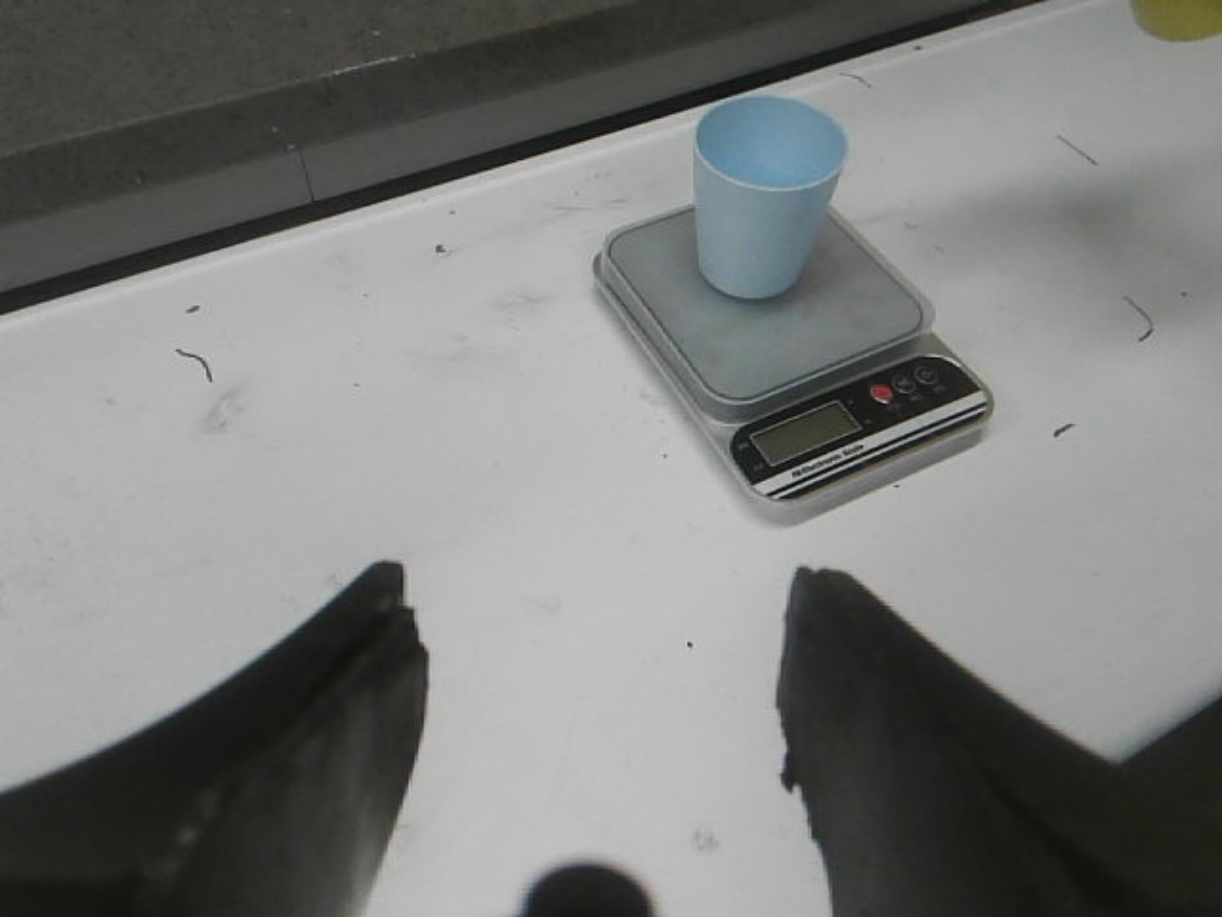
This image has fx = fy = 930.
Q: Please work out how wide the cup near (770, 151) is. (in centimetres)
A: Around 6.7 cm.
